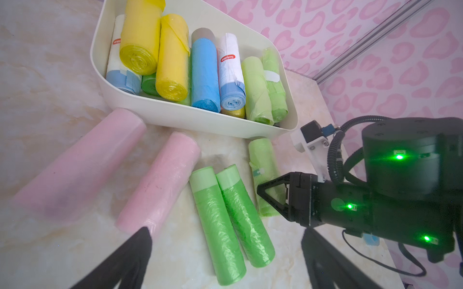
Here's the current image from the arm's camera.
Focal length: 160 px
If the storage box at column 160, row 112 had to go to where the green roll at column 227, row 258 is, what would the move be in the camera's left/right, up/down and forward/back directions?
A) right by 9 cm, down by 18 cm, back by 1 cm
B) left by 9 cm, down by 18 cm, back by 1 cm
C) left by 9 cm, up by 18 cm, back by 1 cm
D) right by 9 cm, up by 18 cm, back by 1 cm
A
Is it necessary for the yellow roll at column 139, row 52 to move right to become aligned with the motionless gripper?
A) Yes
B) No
A
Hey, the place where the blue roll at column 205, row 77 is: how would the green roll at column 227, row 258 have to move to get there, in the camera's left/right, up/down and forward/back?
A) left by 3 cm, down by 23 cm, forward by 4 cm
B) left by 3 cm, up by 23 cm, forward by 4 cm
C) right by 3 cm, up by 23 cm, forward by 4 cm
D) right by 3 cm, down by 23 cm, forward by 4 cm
B
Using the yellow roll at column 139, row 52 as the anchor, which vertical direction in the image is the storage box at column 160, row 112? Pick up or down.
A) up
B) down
B
